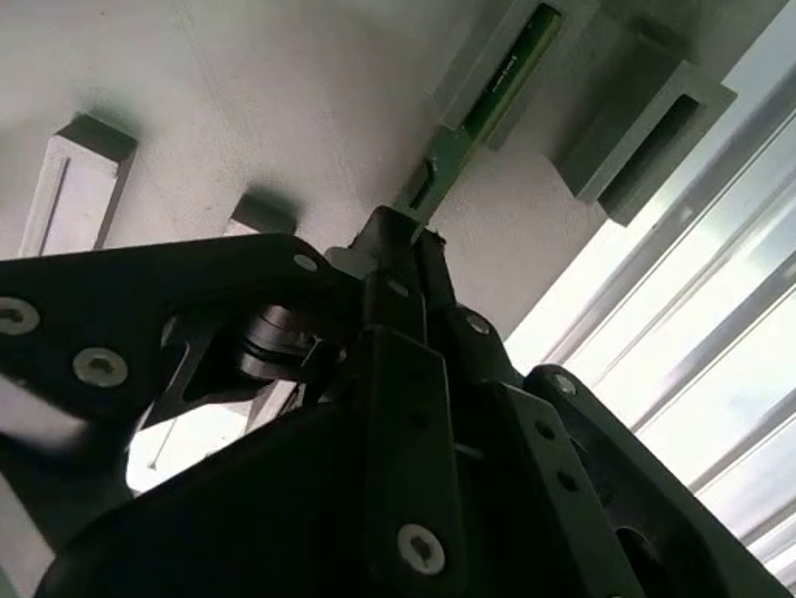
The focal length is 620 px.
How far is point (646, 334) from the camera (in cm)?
19.4
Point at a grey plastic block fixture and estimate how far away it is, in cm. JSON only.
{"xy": [660, 103], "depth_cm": 12.7}
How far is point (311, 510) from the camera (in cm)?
7.1
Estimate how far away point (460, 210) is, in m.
0.167
